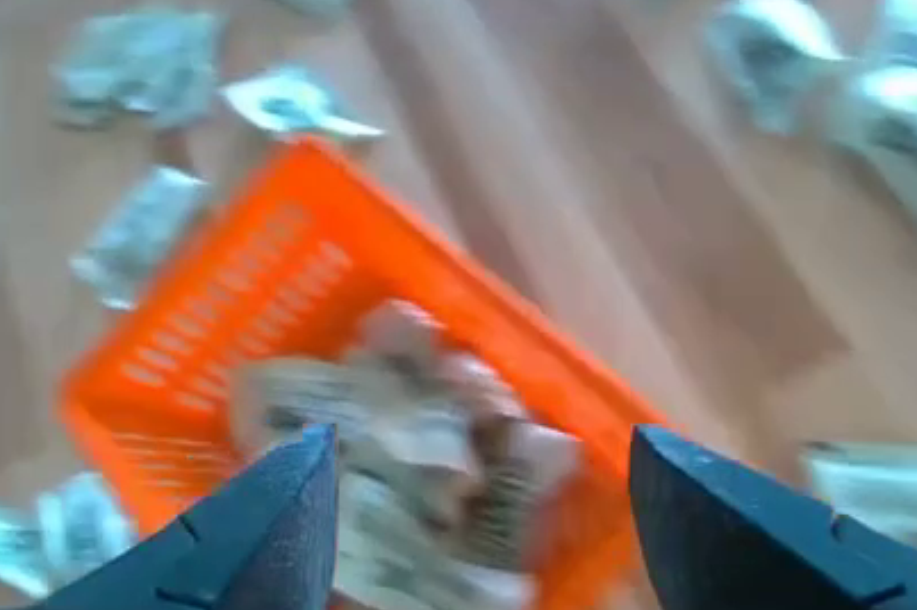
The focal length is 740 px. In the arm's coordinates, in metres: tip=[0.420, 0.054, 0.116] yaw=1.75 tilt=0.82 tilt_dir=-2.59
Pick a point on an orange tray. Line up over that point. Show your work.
Orange tray: pixel (312, 251)
Going straight down, the gripper lands at: (610, 537)
Gap right in the picture ≈ -0.087 m
Gap up in the picture ≈ 0.095 m
Picture right, in the arm's axes = (cos(yaw), sin(yaw)) = (cos(1.75), sin(1.75)) = (-0.178, 0.984)
Picture up, in the arm's axes = (-sin(yaw), cos(yaw)) = (-0.984, -0.178)
Move = gap right * picture right + gap up * picture up = -0.087 * (-0.178, 0.984) + 0.095 * (-0.984, -0.178) = (-0.078, -0.103) m
Goal = tip + move = (0.420, 0.054) + (-0.078, -0.103) = (0.342, -0.049) m
Length of the move = sqrt((-0.078)^2 + (-0.103)^2) = 0.129 m
Lined up already (within 0.02 m)? 0.129 >= 0.02, so no
